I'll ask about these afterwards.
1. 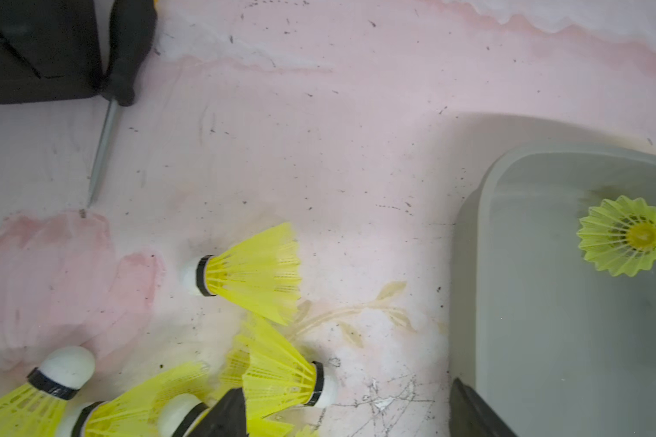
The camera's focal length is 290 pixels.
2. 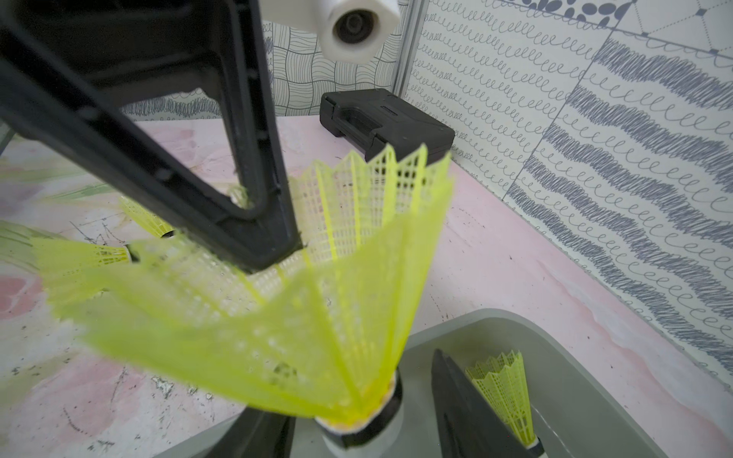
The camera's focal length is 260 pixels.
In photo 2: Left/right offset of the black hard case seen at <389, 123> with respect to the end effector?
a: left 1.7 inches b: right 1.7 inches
b
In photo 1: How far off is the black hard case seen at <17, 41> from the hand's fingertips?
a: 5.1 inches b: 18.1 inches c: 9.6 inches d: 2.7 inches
c
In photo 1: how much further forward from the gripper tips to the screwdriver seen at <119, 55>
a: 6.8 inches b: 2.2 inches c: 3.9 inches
a
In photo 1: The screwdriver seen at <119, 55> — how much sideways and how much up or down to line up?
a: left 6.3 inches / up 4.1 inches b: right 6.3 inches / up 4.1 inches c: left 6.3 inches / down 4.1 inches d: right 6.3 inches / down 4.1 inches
a
